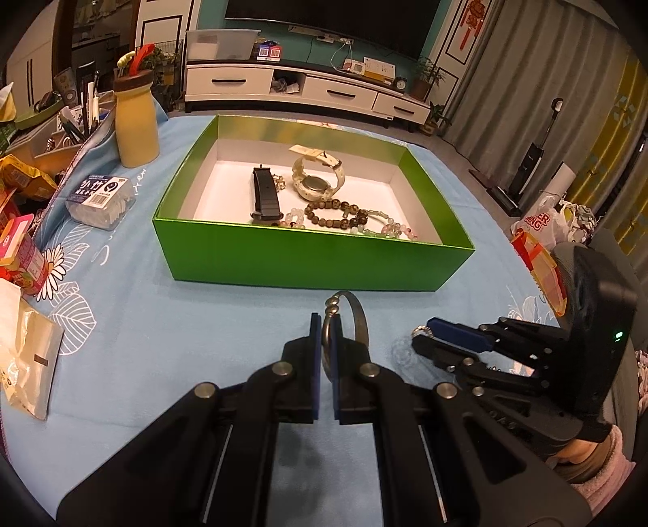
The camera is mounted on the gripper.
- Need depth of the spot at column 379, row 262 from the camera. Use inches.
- Looks like 7.9in.
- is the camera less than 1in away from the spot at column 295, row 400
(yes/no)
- No
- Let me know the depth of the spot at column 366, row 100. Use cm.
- Close to 168.0cm.
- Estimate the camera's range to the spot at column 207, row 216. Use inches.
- That's 9.6in.
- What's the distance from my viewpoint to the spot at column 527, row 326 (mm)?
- The camera is 153mm from the spot at column 527, row 326.
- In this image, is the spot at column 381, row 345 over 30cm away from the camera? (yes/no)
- No
